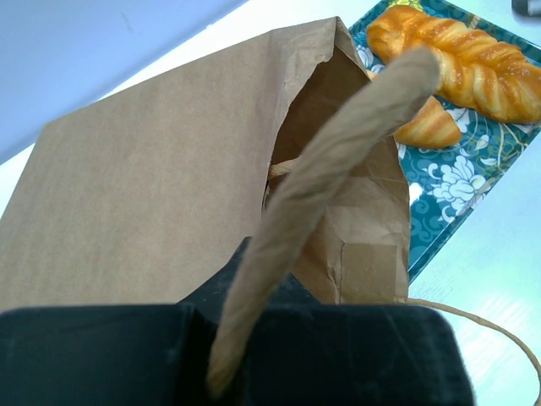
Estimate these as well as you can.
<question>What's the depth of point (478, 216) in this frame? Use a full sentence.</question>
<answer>In this image, the depth of point (478, 216) is roughly 34.9 cm.</answer>
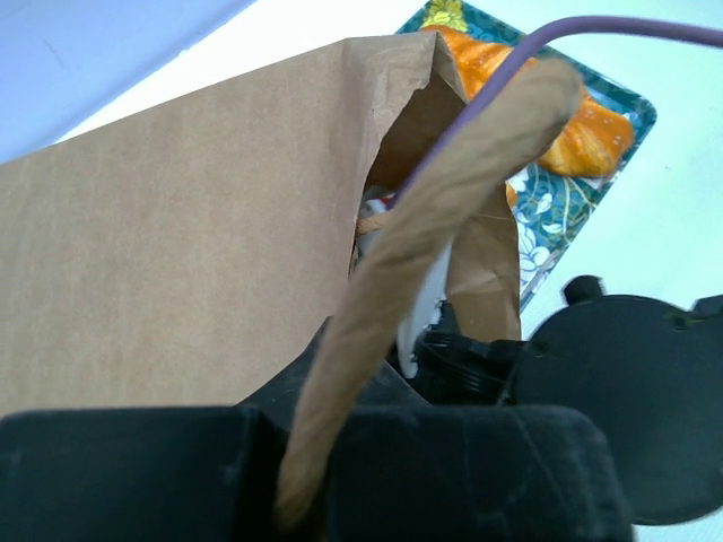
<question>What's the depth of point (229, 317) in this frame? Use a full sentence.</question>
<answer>In this image, the depth of point (229, 317) is roughly 17.8 cm.</answer>
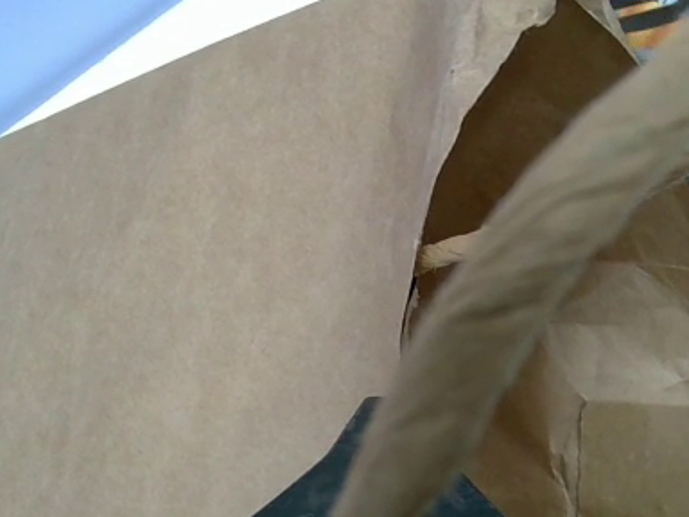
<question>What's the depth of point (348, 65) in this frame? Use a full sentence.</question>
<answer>In this image, the depth of point (348, 65) is roughly 19.0 cm.</answer>
